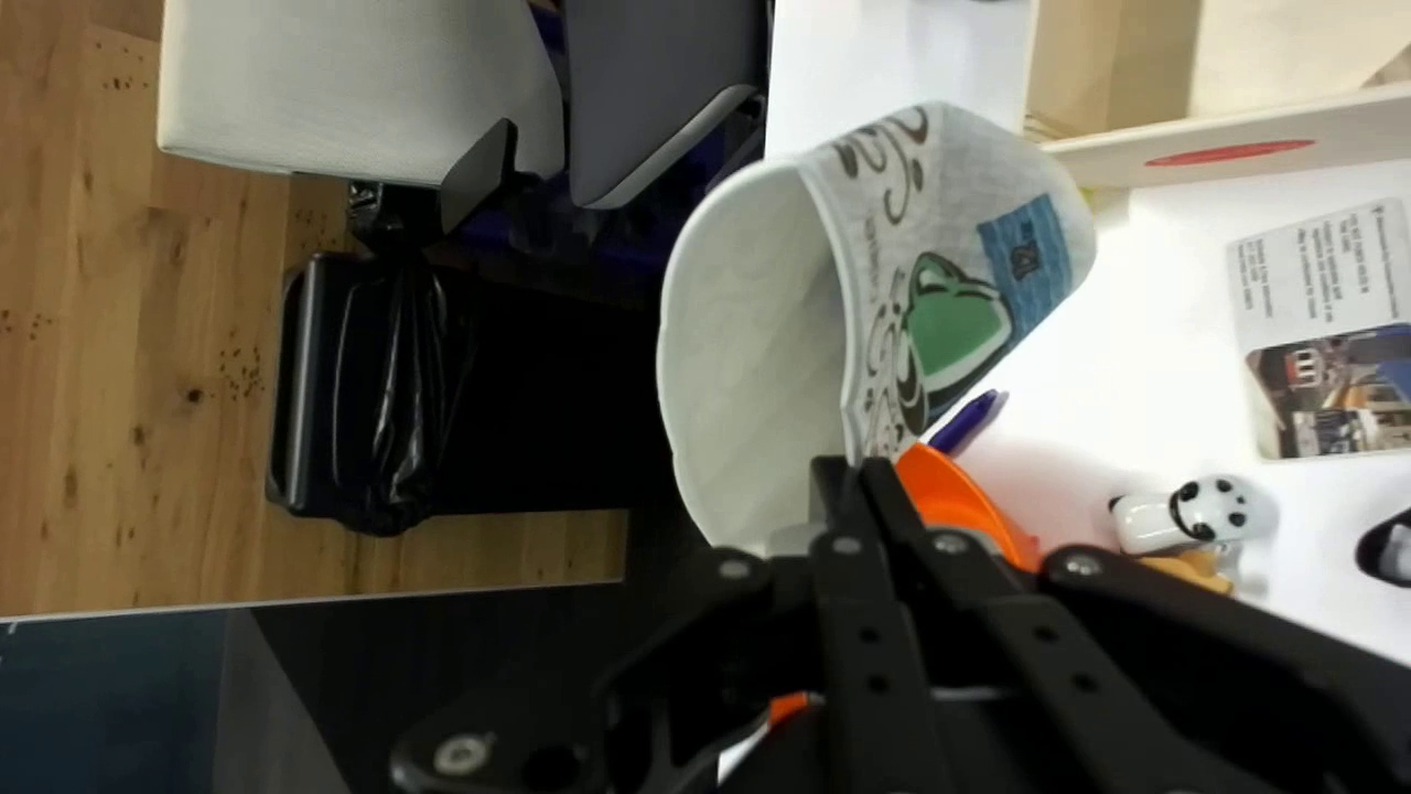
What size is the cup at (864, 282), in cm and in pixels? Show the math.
Real size ≈ 10.6 cm
Endpoints: (664, 419), (1048, 157)
Size in the image = √((1048 − 664)² + (419 − 157)²) = 465 px
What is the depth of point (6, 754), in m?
3.993
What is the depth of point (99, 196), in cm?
139.7
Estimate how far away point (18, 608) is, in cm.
132.0
